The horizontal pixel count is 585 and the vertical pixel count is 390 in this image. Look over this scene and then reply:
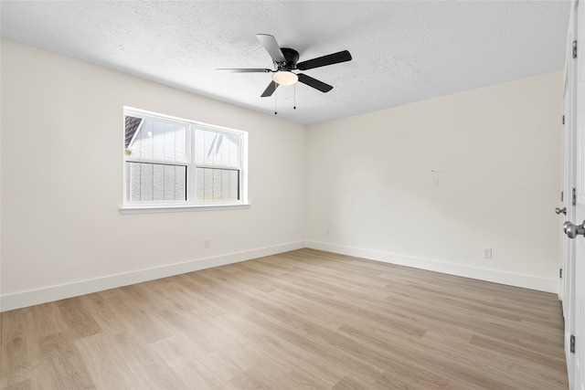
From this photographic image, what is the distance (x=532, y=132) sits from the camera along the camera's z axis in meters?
3.05

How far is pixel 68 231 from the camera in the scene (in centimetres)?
272

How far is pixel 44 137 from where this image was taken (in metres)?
2.59

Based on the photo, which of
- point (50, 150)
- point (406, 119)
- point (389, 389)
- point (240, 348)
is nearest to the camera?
point (389, 389)

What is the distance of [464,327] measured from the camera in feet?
7.11

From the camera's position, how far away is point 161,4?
1.95m

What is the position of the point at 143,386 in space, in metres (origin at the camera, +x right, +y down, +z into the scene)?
(-0.84, 1.08, 1.48)

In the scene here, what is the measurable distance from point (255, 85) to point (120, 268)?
2.76 meters

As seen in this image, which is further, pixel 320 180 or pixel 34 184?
pixel 320 180

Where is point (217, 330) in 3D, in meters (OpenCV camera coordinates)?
(-0.61, 1.09, 2.11)

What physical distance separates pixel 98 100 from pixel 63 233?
1.48m

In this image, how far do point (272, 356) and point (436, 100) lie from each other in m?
3.84

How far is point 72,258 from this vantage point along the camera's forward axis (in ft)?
9.04

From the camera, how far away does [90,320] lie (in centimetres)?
225

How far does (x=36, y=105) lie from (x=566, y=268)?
16.0 feet

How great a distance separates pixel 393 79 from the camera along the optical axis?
3.20m

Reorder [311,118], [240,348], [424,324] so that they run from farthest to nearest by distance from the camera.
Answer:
[311,118], [424,324], [240,348]

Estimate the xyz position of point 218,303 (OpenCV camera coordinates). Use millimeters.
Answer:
(-740, 1081, 2613)

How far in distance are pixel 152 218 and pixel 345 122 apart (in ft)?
11.6

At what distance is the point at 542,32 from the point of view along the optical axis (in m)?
2.21

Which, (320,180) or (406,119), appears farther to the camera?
(320,180)

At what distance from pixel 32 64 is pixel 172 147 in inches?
60.0

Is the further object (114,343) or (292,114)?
(292,114)
